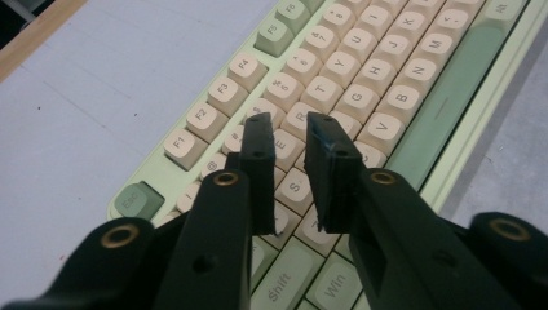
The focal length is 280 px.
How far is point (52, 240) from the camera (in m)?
0.187
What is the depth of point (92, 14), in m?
0.288
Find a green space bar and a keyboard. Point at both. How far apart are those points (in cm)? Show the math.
Green space bar: at (419, 149), depth ≈ 12.8 cm
Keyboard: at (400, 66), depth ≈ 15.0 cm
Offset across the image ≈ 4.5 cm
Depth offset = 15.0 - 12.8 = 2.2 cm
Distance = √(offset across the image² + depth offset²) = √(4.5² + 2.2²) = 5.0 cm
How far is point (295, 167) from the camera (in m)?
0.138
